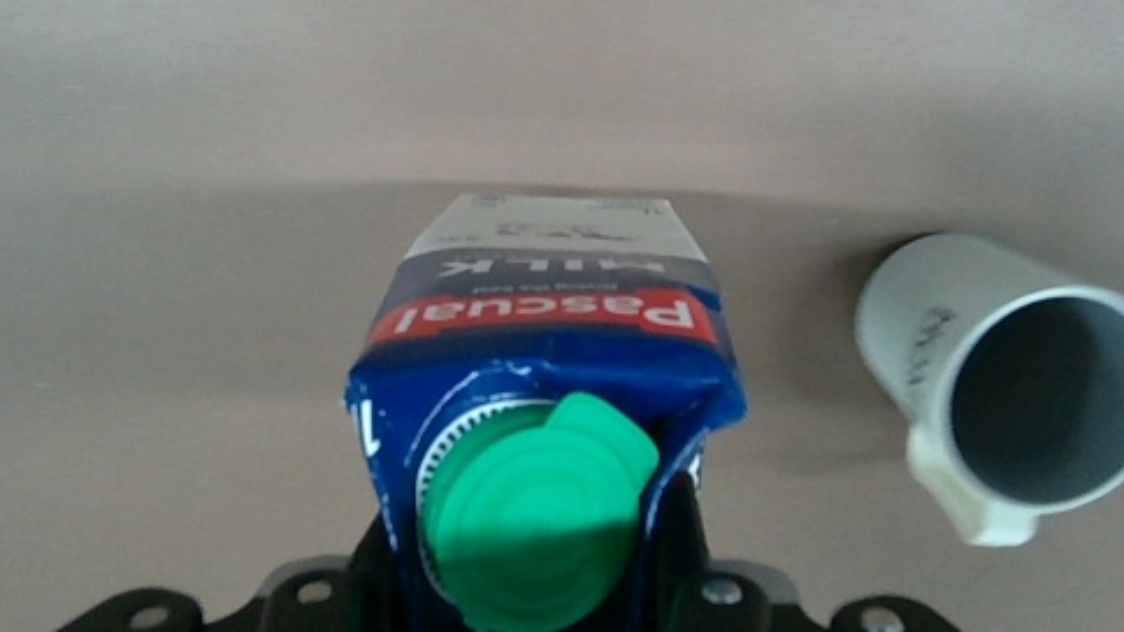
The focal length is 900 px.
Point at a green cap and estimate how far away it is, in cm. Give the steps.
Pixel: (532, 496)
Endpoints: (453, 599), (630, 421)
Size in the image = √((630 − 453)² + (599 − 421)²) = 251 px
Physical size ≈ 3.3 cm
Distance from the camera = focal length × physical size / size in the image = 900 × 3.3 / 251 = 11.8 cm
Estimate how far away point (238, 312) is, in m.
0.386
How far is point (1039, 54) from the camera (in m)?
0.376
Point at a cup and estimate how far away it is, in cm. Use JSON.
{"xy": [1043, 377], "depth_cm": 37.0}
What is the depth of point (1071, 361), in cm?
35.5
